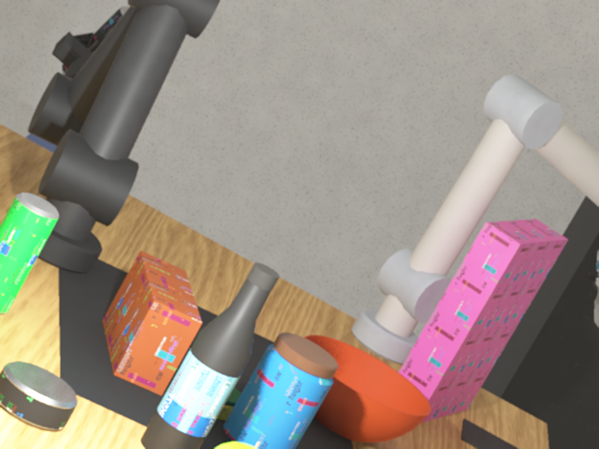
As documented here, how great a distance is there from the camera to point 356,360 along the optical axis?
294.5cm

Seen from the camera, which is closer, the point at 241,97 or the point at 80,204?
the point at 80,204

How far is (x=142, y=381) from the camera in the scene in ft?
8.626

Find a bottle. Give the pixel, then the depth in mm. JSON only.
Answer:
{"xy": [211, 369], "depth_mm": 2432}

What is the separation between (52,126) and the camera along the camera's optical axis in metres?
3.040

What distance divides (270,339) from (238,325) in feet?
2.068

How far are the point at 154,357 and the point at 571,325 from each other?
2539 mm

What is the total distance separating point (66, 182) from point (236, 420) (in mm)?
421

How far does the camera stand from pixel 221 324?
243.4 centimetres

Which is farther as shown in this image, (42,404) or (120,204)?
(120,204)

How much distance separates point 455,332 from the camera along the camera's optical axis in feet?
9.864

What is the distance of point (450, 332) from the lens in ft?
9.873

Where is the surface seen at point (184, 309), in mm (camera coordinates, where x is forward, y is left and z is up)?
(2628, 130, -96)

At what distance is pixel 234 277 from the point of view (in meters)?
3.237

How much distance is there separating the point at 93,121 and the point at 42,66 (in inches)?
136.82

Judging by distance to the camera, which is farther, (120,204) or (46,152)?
(46,152)

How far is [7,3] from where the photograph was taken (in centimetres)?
631.8

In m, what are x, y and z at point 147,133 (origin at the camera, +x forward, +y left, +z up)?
(6.254, 0.410, 0.246)
